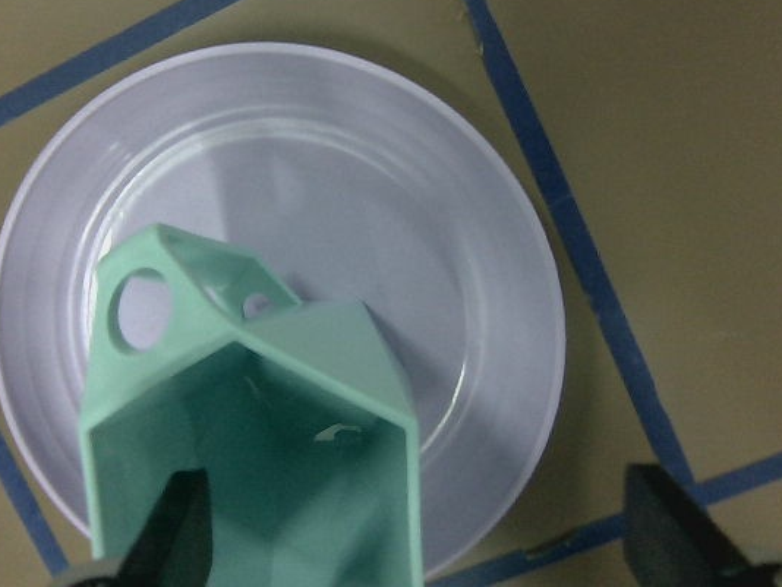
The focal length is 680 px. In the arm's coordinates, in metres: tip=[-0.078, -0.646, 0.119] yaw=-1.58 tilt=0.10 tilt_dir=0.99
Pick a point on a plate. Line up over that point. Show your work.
Plate: pixel (305, 155)
Where the gripper would land: (417, 380)
Gap right in the image ≈ -0.039 m
Gap up in the image ≈ 0.083 m
Image right, in the arm's axes = (cos(yaw), sin(yaw)) = (cos(-1.58), sin(-1.58)) = (-0.009, -1.000)
Image up, in the arm's axes = (-sin(yaw), cos(yaw)) = (1.000, -0.009)
Move = gap right × image right + gap up × image up = -0.039 × (-0.009, -1.000) + 0.083 × (1.000, -0.009) = (0.083, 0.038) m
Goal = tip + move = (-0.078, -0.646) + (0.083, 0.038) = (0.005, -0.608) m
Distance to move = √(0.083² + 0.038²) = 0.091 m
Lined up before moving (within 0.02 m)? 0.091 ≥ 0.02, so no
